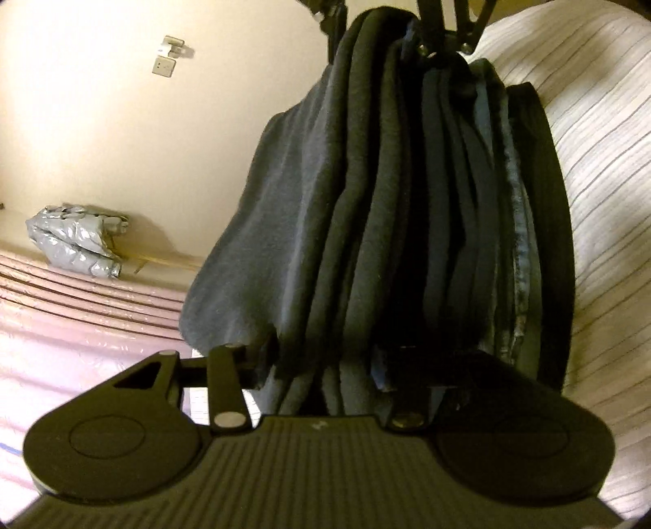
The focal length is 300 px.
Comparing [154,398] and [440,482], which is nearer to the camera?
[440,482]

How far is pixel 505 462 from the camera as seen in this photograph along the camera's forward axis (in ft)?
0.143

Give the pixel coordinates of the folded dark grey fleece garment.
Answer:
(326, 204)

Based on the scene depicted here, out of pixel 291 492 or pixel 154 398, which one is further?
pixel 154 398

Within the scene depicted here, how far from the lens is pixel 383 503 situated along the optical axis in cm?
4.0

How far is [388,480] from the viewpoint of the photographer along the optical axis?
0.045 meters

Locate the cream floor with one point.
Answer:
[122, 122]

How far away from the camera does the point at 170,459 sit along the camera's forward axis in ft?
0.151

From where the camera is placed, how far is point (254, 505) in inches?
1.54

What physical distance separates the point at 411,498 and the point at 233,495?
0.031m

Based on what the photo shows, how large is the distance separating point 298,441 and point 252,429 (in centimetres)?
1.2

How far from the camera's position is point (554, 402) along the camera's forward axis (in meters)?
0.057

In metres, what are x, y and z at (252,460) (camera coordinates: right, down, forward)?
(-0.014, 0.036, 0.050)

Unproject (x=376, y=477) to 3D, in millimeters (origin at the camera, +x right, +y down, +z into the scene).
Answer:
(9, 37, 46)

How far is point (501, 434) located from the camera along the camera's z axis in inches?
2.02

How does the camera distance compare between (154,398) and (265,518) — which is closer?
(265,518)

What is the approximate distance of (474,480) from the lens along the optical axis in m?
0.041

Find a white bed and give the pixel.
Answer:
(602,163)

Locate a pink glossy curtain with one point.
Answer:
(81, 326)

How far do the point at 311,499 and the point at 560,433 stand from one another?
0.057m
